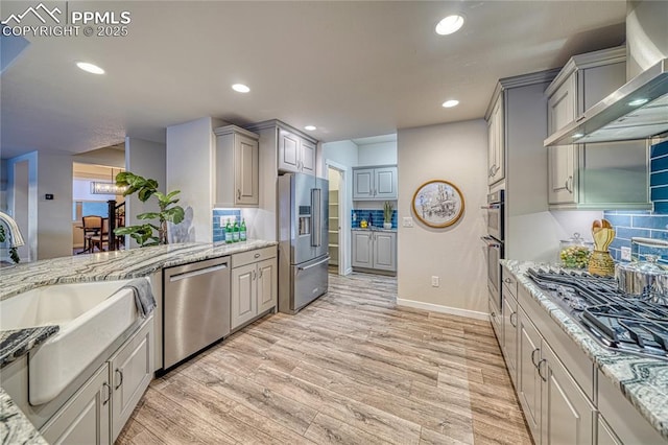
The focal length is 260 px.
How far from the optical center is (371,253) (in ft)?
17.4

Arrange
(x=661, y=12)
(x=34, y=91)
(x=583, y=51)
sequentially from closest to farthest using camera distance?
(x=661, y=12)
(x=583, y=51)
(x=34, y=91)

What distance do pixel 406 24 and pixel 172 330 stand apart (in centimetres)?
277

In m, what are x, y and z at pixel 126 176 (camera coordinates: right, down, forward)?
(-2.40, -0.54, 2.97)

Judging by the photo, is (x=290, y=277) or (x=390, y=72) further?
(x=290, y=277)

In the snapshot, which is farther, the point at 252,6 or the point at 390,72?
the point at 390,72

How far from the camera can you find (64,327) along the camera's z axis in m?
0.99

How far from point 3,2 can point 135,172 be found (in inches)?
120

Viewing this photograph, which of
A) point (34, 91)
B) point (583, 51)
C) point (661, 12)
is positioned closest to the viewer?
point (661, 12)

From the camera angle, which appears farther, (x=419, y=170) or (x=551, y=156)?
(x=419, y=170)

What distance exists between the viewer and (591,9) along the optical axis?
56.4 inches

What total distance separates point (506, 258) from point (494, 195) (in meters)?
0.62

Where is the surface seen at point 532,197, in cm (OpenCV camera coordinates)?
(163, -20, 211)

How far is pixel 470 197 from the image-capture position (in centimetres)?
312

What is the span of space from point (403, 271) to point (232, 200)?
239cm

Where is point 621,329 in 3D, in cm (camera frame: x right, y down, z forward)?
(101, 38, 90)

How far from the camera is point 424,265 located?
3.38 m

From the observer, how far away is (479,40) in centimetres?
168

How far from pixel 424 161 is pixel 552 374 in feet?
8.74

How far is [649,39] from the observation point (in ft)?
3.92

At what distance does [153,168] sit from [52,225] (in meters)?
3.08

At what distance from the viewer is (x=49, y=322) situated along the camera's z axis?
150 cm

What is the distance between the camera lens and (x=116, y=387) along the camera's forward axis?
1.36 m
